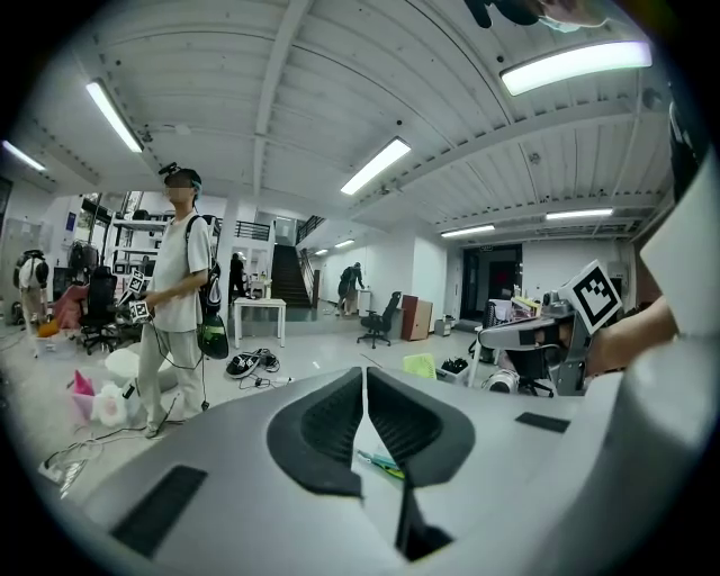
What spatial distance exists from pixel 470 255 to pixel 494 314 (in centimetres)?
389.1

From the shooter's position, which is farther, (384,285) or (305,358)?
(384,285)

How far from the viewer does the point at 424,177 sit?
1.99 m

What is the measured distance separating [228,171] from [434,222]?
4406 mm

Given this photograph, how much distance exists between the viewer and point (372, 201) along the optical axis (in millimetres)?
2934

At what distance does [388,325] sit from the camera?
10.765ft

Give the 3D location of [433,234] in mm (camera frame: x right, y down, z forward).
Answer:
(1836, -1335, 4023)

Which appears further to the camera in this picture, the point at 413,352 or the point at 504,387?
the point at 413,352

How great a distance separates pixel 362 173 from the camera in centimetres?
177.9

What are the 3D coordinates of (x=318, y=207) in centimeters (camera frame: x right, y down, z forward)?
(-89.2, -167.8, 333.4)

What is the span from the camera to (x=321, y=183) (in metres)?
2.65

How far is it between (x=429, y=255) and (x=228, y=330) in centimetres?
456.3

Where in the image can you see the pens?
(383, 461)

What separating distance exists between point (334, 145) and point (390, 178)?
3.328ft

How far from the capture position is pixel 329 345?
2.91 m

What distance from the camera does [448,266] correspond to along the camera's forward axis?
466.6cm

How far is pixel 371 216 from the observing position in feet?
12.81

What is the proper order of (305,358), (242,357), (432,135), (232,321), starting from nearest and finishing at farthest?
(432,135)
(242,357)
(305,358)
(232,321)
